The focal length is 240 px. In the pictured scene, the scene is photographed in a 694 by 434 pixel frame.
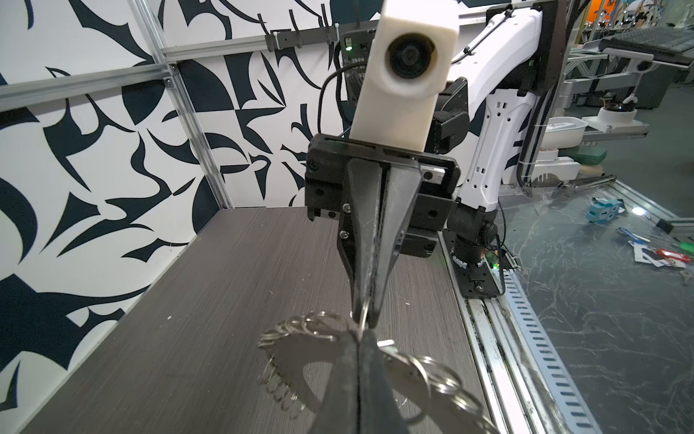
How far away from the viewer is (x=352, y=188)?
0.130m

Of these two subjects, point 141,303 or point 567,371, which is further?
point 141,303

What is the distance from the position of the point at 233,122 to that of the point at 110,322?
0.560m

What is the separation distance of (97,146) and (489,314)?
34.36 inches

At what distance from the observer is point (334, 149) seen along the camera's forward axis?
0.147 metres

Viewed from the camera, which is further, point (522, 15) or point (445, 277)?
point (445, 277)

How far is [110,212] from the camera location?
547mm

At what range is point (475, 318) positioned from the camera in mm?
447

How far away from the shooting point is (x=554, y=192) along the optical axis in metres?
0.728

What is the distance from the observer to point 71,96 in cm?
48.3

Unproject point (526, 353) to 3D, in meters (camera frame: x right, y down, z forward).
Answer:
(0.276, 0.221, 0.391)

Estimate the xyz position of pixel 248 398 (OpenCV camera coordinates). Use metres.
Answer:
(-0.169, 0.280, 0.379)

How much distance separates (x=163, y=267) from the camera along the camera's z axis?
2.183 ft

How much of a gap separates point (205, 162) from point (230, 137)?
0.418ft

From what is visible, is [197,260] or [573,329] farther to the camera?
[197,260]

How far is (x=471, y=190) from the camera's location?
46.0cm

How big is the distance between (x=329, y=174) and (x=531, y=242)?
61.7cm

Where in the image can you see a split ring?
(362, 317)
